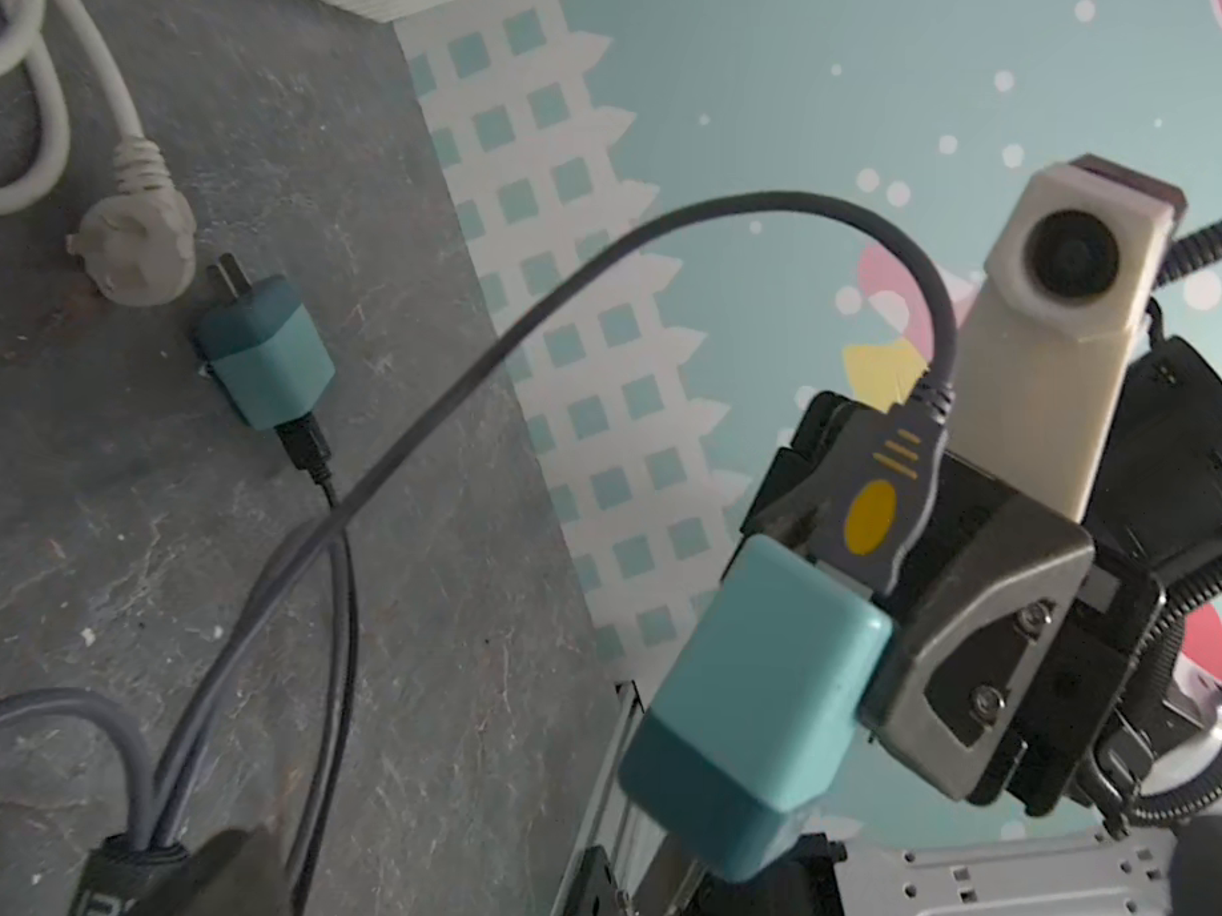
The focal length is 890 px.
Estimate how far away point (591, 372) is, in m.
0.755
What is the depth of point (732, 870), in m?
0.141
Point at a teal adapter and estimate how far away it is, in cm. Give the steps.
Position in the image: (743, 740)
Endpoints: (674, 666), (840, 762)
Apparent span = sqrt((840 - 674)^2 + (762 - 666)^2) = 192 px
Physical span ≈ 3.1 cm
Distance from the camera = focal length * physical span / apparent span = 890 * 3.1 / 192 = 14.4 cm
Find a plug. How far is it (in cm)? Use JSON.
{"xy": [264, 352], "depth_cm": 33.9}
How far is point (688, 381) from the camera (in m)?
0.752
